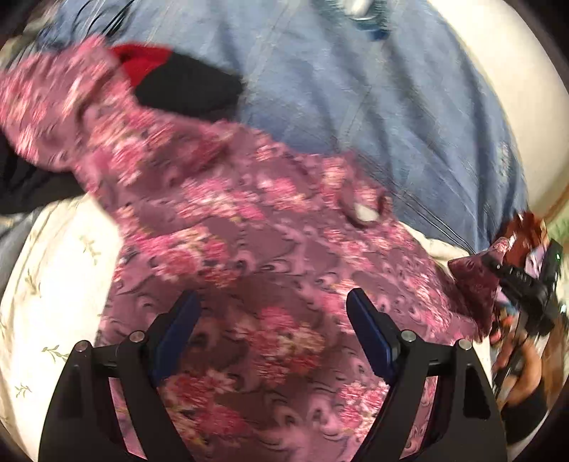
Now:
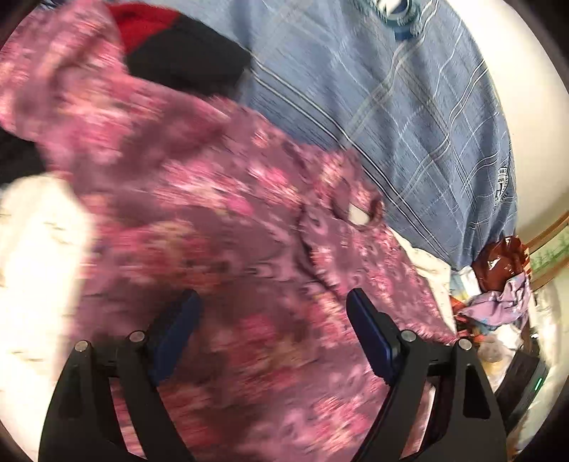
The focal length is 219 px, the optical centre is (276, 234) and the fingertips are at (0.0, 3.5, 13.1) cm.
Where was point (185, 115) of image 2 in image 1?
[194, 138]
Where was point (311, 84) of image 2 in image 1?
[299, 97]
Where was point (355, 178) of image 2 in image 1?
[358, 178]
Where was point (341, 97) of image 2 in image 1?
[328, 104]
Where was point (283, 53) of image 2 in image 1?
[270, 73]
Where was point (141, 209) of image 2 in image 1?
[163, 220]
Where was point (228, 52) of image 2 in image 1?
[222, 81]
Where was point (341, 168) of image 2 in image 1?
[342, 171]
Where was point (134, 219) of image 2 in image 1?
[158, 228]
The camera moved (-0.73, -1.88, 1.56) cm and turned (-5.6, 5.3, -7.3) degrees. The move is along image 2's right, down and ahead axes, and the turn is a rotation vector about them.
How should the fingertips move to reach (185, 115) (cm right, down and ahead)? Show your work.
In image 1: (194, 138)
Lens distortion: too large to triangulate
Depth ~ 12.7 cm
Right of the camera ~ -6.3 cm
Down from the camera ~ -8.3 cm
From the fingertips = (right, down, depth) - fingertips = (-6.3, -8.3, 12.7) - (0.0, 3.5, 13.1) = (-6.3, -11.8, -0.4) cm
Between the fingers? no
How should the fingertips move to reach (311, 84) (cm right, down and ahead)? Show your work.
In image 1: (299, 97)
Lens distortion: too large to triangulate
Depth ~ 20.3 cm
Right of the camera ~ 4.0 cm
Down from the camera ~ -17.0 cm
From the fingertips = (right, down, depth) - fingertips = (4.0, -17.0, 20.3) - (0.0, 3.5, 13.1) = (4.0, -20.5, 7.2) cm
Between the fingers? no
